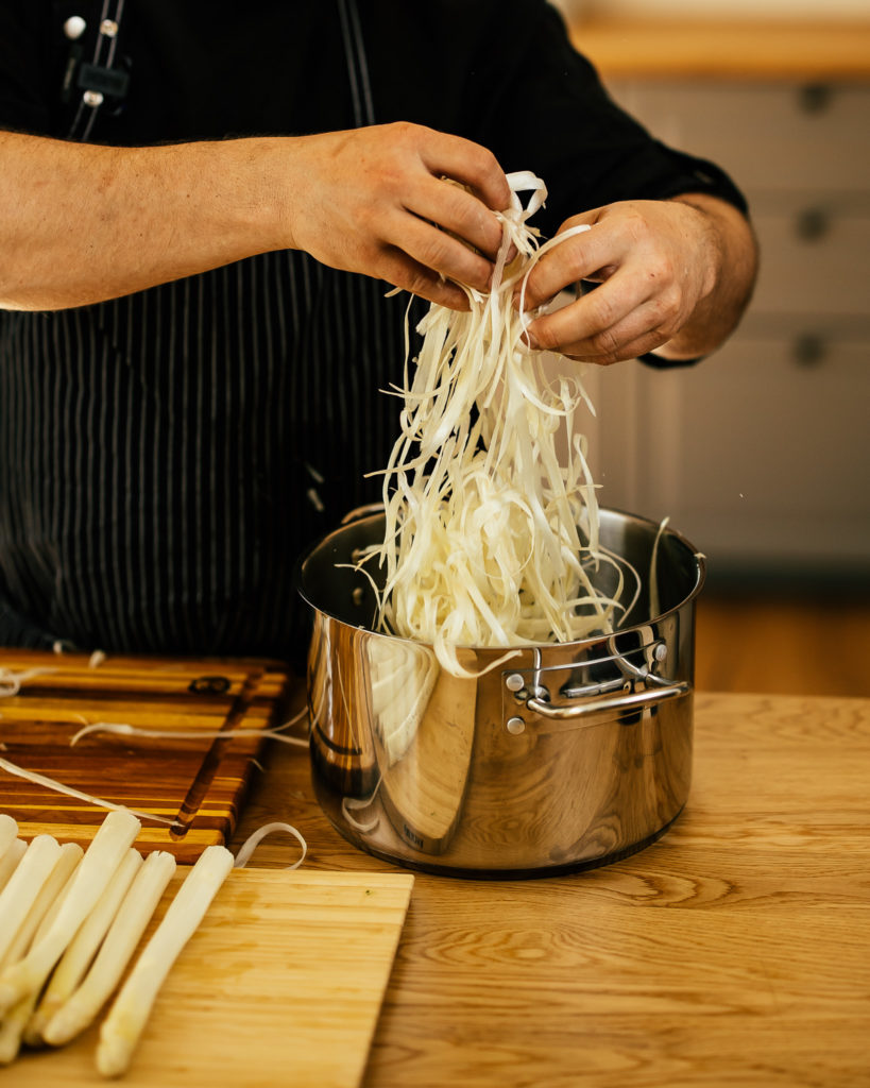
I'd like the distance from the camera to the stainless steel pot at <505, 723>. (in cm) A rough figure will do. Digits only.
95
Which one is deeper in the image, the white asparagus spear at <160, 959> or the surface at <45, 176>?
surface at <45, 176>
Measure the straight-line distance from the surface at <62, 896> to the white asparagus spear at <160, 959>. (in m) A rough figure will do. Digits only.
0.08
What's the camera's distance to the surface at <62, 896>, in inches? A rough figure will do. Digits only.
37
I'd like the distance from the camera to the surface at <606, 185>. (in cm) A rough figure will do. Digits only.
131
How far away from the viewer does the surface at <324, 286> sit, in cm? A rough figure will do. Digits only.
132
